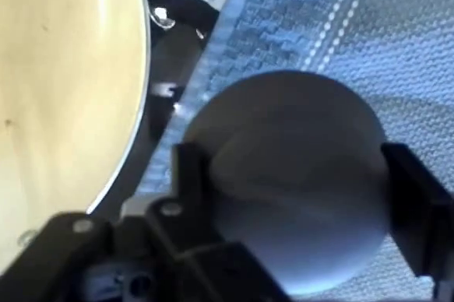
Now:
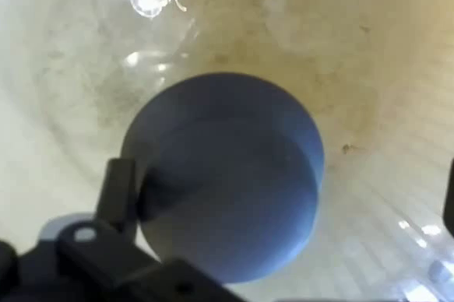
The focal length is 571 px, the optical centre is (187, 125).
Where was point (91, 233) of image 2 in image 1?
on the gripper
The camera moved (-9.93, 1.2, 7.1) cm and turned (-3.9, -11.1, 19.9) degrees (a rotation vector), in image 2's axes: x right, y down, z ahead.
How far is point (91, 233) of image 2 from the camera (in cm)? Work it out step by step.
In image 1: it moves with the camera, so can't triangulate
Depth ≈ 11.5 cm
